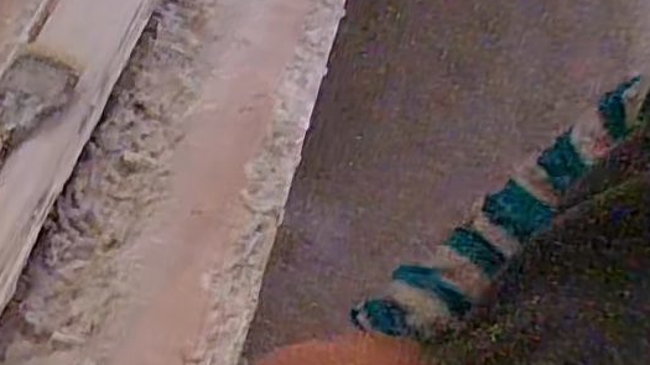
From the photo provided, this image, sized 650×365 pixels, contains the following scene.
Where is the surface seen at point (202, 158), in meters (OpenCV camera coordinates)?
(-0.113, -0.022, 0.676)

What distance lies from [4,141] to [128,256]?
0.14 metres

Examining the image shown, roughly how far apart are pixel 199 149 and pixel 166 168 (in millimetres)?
39

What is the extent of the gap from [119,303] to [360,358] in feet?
0.75

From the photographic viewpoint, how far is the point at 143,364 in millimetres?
568

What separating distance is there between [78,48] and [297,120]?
0.703 ft

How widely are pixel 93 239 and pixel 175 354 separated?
11.6 centimetres

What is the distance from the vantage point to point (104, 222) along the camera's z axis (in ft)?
2.01

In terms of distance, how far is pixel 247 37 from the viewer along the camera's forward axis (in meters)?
0.77

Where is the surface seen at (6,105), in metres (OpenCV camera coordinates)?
(-0.264, -0.064, 0.587)

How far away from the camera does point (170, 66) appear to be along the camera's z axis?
0.71m

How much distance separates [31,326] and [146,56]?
0.933 ft

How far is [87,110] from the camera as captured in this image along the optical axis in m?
0.62

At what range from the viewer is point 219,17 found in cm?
75.1

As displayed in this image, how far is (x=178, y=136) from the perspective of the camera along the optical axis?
0.68 meters

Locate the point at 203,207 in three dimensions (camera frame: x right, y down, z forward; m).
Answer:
(-0.107, 0.021, 0.651)

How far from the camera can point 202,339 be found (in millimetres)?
582

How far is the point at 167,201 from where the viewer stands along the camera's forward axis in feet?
2.11
